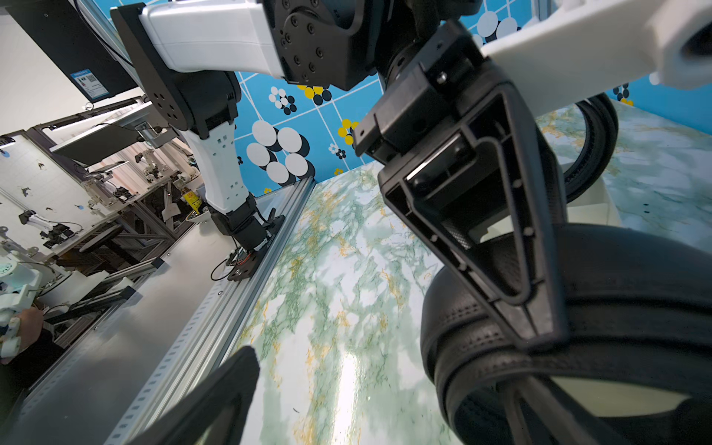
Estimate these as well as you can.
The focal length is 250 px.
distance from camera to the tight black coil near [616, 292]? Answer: 74mm
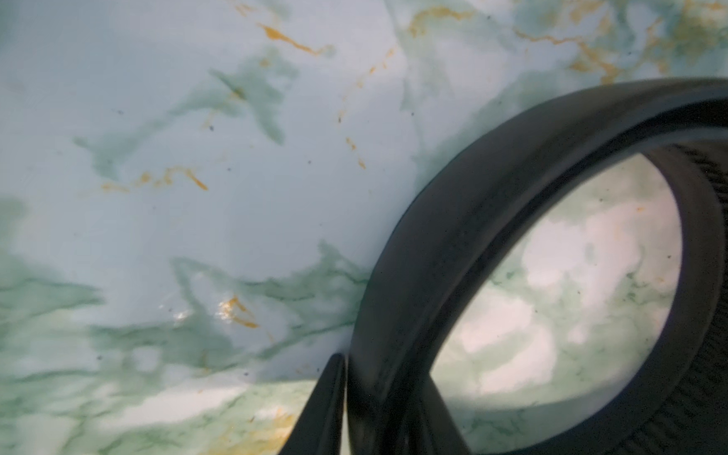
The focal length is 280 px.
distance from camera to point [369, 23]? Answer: 66mm
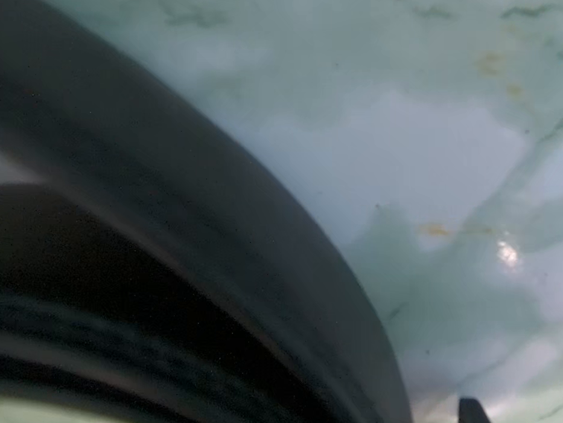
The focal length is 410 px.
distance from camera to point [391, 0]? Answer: 65mm
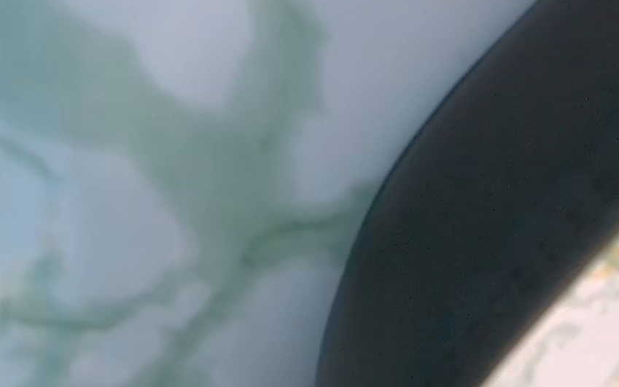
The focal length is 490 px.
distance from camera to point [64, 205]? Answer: 71mm
